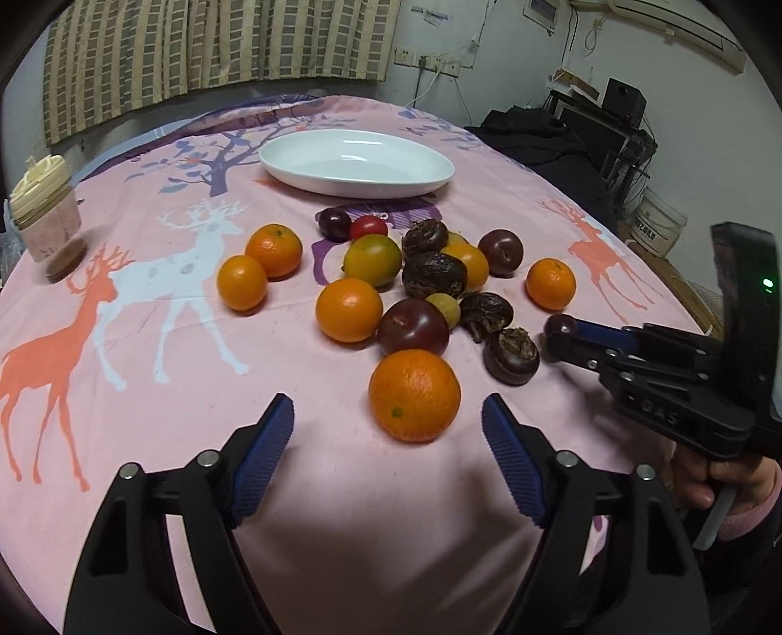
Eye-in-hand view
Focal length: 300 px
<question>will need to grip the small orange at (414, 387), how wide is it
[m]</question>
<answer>0.041 m</answer>
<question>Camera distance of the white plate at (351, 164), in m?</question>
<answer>0.370 m</answer>
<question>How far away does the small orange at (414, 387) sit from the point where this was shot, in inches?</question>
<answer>4.8 in</answer>
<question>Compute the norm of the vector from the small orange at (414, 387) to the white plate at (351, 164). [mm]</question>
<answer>352 mm</answer>
